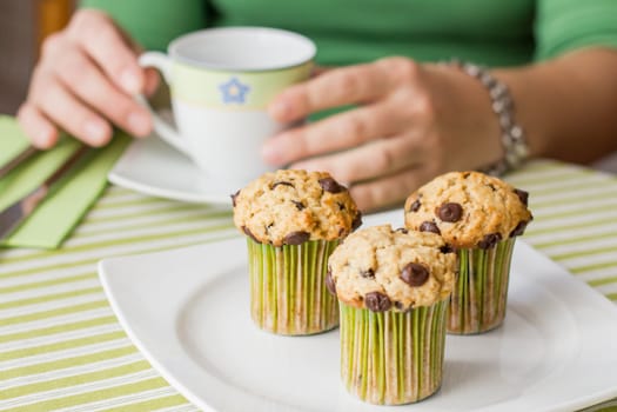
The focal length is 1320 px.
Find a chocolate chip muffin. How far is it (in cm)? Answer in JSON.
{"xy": [393, 312], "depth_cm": 51.4}
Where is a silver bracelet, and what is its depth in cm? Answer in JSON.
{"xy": [505, 120], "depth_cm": 73.9}
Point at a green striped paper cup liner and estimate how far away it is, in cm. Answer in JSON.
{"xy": [393, 352], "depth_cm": 51.9}
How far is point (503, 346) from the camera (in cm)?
55.3
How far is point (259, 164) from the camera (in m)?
0.685
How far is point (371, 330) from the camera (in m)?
0.517
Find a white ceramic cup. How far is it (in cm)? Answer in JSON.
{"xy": [227, 95], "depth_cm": 66.7}
